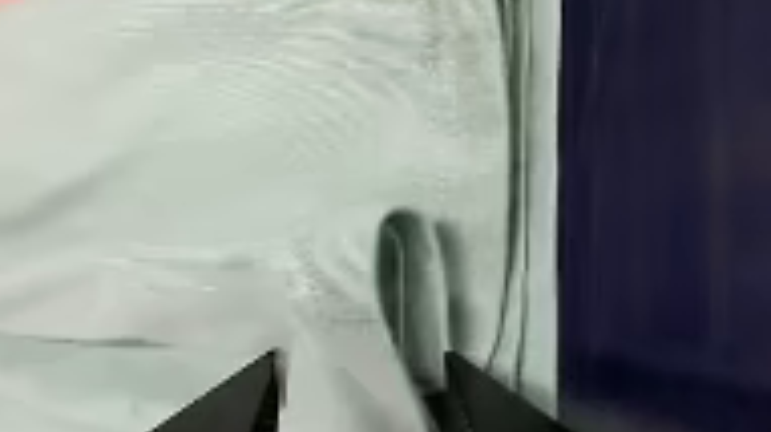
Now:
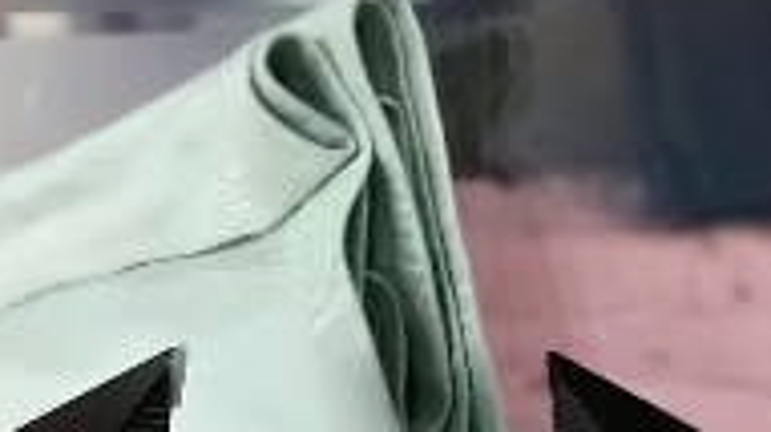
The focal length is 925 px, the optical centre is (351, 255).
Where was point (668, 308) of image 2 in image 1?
out of view
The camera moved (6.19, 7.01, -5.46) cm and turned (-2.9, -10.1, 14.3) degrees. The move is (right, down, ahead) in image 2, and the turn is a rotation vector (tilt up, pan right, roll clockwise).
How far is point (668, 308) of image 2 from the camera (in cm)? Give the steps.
Same point in image 1: out of view, so can't triangulate
Estimated depth ~ 16.8 cm
